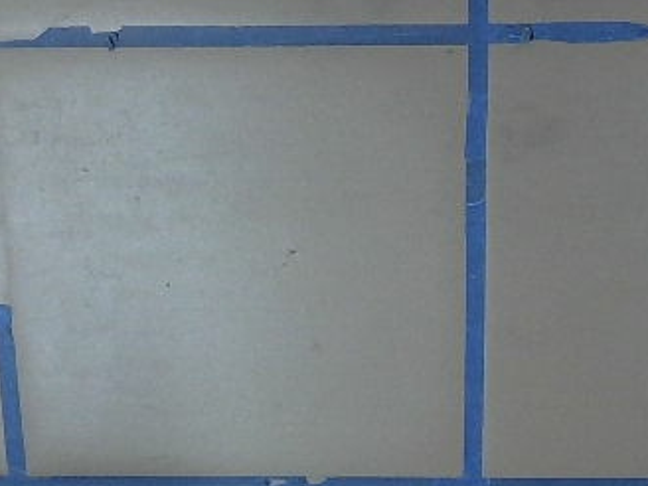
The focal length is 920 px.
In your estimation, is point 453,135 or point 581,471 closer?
point 453,135

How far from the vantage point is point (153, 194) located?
0.48 m

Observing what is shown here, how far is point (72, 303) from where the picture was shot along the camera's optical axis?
19.51 inches

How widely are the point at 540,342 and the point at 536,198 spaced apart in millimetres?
76

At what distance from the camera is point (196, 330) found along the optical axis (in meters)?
0.49

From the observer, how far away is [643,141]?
44.1 centimetres

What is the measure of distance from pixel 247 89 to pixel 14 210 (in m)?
0.14

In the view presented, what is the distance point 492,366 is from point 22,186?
0.26 metres

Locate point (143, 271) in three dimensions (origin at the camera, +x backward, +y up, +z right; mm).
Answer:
(-487, -14, -92)

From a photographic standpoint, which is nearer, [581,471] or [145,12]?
[145,12]

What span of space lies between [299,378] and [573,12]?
9.20 inches

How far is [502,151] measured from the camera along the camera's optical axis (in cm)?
45.0

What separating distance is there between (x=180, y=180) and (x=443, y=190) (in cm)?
13.3

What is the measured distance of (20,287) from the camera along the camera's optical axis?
0.50 m

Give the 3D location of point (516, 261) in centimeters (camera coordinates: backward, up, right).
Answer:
(-46.3, -1.0, 9.8)

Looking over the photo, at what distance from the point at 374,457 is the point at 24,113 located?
0.829 feet

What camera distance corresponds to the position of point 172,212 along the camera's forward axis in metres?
0.48

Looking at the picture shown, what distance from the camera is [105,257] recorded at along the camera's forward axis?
48.7 centimetres

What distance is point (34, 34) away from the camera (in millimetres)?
462

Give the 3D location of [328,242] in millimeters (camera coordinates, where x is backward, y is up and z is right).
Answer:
(-472, 1, 3)
